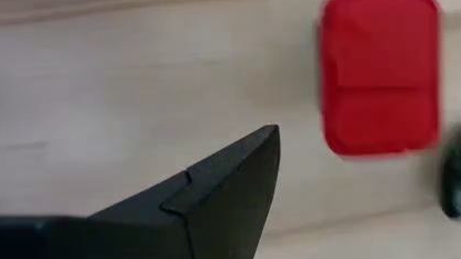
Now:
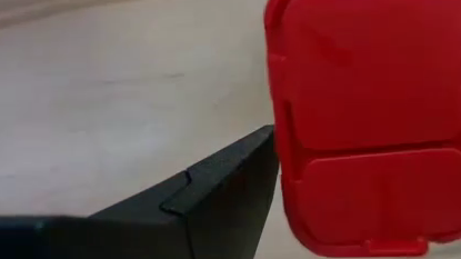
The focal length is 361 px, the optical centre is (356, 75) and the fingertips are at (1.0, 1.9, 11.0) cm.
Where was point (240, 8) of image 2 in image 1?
[265, 15]
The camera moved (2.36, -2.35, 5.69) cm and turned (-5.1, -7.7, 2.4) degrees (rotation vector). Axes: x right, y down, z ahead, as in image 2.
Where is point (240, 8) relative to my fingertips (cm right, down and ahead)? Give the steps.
Match in image 1: (265, 15)
Lens distortion: small
With the camera's turn undone = (265, 15) rotated by (5.1, 7.7, -2.4) degrees = (311, -14)
Disparity in x = 311 − 240 = 71 px
Pixels from centre = 311 − 356 = -45 px
Depth = (focal length × move right − pixels from centre × move ahead) ÷ disparity = (361 × 2.36 − (-45) × 5.69) ÷ 71 = (851.96 − (-256.05)) ÷ 71 = 1108.01 ÷ 71 = 15.6 cm
Right of the camera = (x − centre x) × depth ÷ focal length = (240 − 356) × 15.6 ÷ 361 = -5.0 cm
Down from the camera = (y − centre y) × depth ÷ focal length = (8 − 75) × 15.6 ÷ 361 = -2.9 cm
From the fingertips = (right, down, depth) − fingertips = (-5.0, -2.9, 15.6) − (1.0, 1.9, 11.0) = (-6.0, -4.8, 4.6) cm
Between the fingers? no
